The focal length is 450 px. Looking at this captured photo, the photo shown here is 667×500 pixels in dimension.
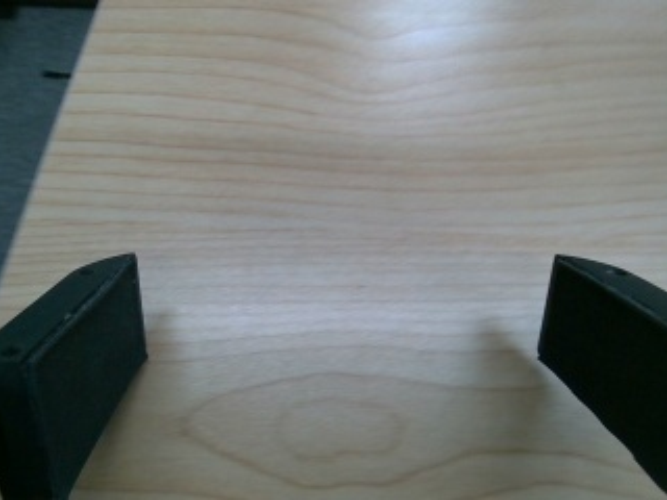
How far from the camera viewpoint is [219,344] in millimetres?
100

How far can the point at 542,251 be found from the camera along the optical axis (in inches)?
4.64

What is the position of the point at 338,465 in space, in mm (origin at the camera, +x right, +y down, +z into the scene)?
(1, 44, 91)

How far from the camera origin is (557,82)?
146 millimetres

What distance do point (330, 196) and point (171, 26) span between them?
83 mm

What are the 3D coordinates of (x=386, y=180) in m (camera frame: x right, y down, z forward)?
(0.014, -0.019, 0.124)

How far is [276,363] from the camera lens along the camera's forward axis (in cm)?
9.9

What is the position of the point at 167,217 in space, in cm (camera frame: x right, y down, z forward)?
(-4.2, -0.8, 11.3)

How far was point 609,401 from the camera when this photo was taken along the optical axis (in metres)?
0.077

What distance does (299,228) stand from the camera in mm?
115

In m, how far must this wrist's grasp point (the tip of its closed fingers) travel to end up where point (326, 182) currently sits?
0.027

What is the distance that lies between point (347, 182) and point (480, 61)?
6.5 centimetres

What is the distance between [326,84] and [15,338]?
109 millimetres

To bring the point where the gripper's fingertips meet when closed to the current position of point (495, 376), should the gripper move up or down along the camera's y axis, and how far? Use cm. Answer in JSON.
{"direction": "down", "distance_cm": 2.0}

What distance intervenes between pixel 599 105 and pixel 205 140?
119 millimetres

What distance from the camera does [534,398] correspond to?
0.101m

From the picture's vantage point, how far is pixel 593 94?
145 mm

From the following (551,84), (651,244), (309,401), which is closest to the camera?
(309,401)

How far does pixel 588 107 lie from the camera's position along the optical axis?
0.142m

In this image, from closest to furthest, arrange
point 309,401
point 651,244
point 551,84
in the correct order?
point 309,401 → point 651,244 → point 551,84

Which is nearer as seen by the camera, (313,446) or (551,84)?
(313,446)

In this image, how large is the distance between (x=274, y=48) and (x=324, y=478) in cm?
12.3

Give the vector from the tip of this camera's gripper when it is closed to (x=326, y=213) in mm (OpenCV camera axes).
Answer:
(-4, -17, 3)

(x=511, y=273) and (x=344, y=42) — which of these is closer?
(x=511, y=273)

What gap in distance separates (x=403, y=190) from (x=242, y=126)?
49 millimetres

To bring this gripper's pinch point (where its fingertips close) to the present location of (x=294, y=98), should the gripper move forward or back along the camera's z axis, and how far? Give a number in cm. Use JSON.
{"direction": "forward", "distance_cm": 2.0}

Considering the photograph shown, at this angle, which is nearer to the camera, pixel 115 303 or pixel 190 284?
pixel 115 303
